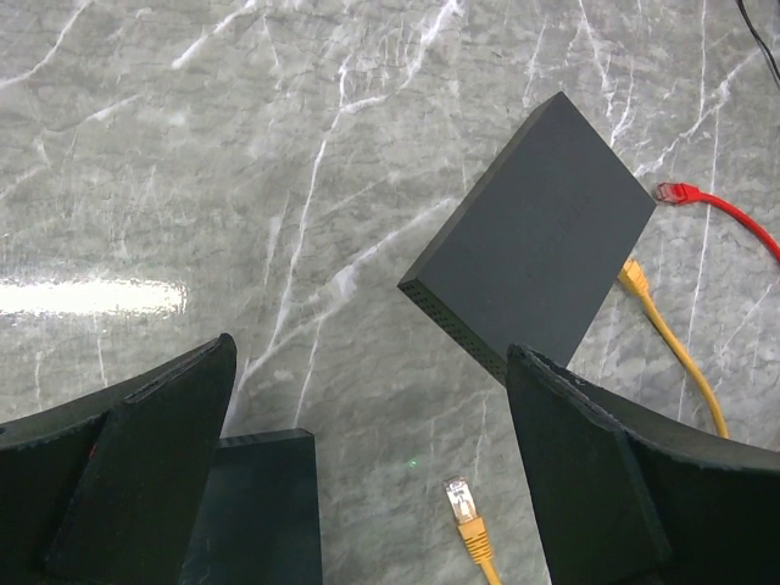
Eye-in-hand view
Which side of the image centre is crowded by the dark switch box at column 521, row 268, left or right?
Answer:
Right
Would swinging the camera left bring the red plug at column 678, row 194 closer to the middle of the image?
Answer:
No
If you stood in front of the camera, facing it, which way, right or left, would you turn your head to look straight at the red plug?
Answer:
Left
